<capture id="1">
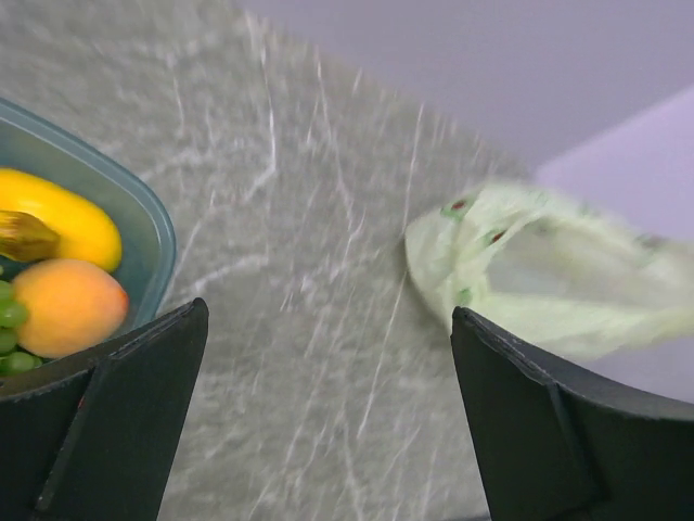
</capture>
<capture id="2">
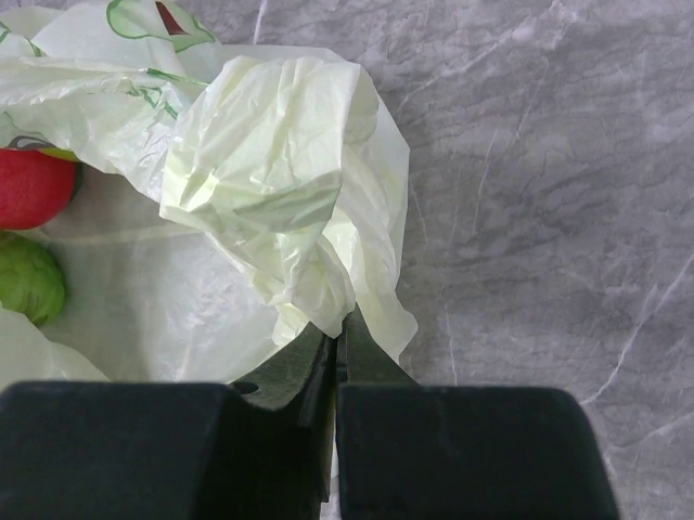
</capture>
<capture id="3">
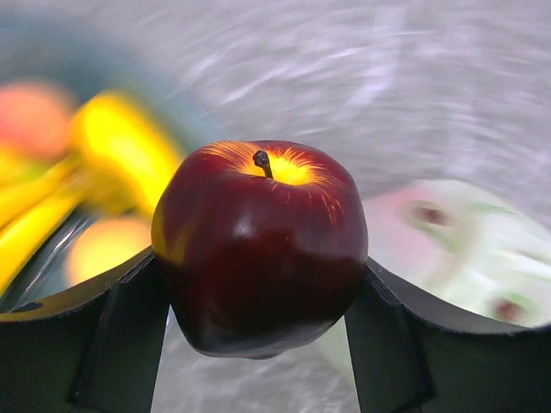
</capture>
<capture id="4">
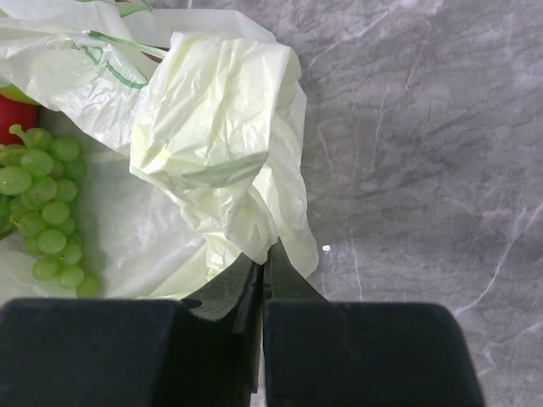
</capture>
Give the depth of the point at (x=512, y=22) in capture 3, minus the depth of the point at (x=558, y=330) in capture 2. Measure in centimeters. 22.5 cm
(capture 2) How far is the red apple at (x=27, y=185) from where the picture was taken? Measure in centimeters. 25.0 cm
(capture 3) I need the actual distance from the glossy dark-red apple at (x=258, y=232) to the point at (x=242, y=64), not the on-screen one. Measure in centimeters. 31.3 cm
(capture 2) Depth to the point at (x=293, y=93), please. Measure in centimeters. 13.2 cm
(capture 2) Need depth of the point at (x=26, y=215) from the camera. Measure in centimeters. 25.8 cm
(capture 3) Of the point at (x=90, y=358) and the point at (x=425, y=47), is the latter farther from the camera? yes
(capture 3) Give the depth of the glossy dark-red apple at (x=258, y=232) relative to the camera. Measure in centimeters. 8.9 cm
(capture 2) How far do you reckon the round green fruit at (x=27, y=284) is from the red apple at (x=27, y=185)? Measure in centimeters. 6.5 cm
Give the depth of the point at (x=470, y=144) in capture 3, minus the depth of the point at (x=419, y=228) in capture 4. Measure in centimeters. 22.3 cm
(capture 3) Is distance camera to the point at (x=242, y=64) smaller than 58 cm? yes
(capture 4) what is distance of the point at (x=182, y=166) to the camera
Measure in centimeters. 11.1 cm
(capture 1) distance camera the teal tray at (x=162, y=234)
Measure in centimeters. 37.4 cm
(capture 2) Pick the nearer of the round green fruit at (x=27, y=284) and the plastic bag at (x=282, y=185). the plastic bag
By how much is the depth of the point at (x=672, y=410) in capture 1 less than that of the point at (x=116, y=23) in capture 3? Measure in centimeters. 26.5 cm
